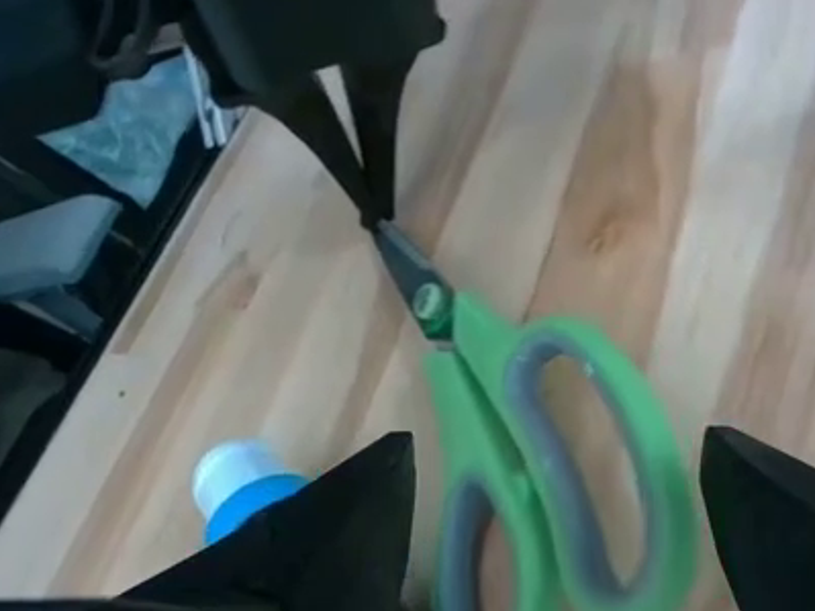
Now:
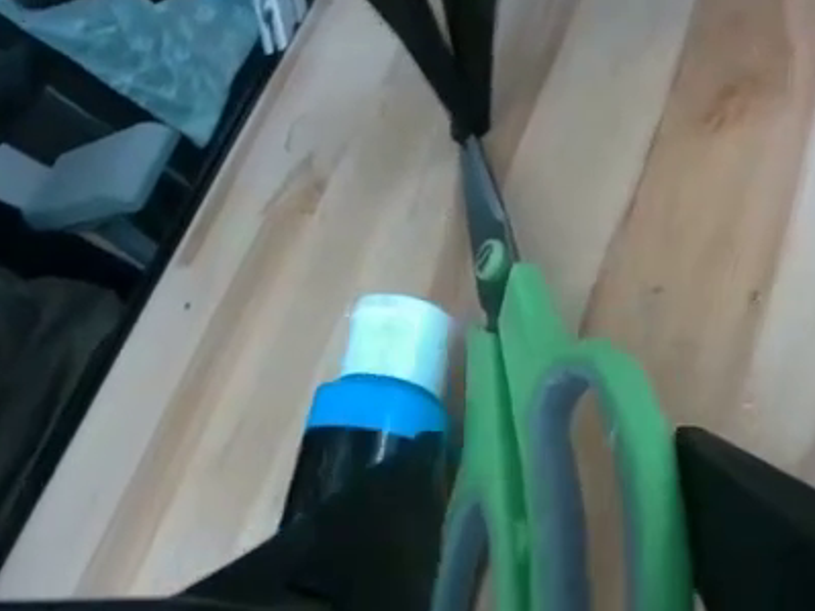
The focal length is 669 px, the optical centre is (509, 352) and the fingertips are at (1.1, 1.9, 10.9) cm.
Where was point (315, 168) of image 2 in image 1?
[249, 265]
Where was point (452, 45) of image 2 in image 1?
[361, 157]
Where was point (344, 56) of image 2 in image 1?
[278, 159]
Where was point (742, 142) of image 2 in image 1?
[618, 262]
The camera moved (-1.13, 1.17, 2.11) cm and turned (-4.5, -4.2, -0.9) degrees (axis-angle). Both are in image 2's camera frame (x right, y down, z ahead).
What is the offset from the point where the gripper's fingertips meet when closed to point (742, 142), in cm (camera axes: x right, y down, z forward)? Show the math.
In image 1: (618, 262)
Lens distortion: small
With the camera's turn undone = (618, 262) rotated by (4.5, 4.2, 0.9) degrees = (673, 208)
Shift in x = 673 - 742 = -69 px
Pixels from centre = 673 - 509 = 164 px
Depth = (focal length × move right - pixels from centre × move ahead) / shift = (669 × (-1.13) - 164 × 2.11) / (-69) = (-755.97 - 346.04) / (-69) = -1102.01 / (-69) = 16.0 cm
Right of the camera = (x - centre x) × depth / focal length = (742 - 509) × 16.0 / 669 = 5.6 cm
Down from the camera = (y - centre y) × depth / focal length = (142 - 352) × 16.0 / 669 = -5.0 cm
From the fingertips = (right, down, depth) - fingertips = (5.6, -5.0, 16.0) - (1.1, 1.9, 10.9) = (4.5, -6.9, 5.1) cm
Between the fingers? no
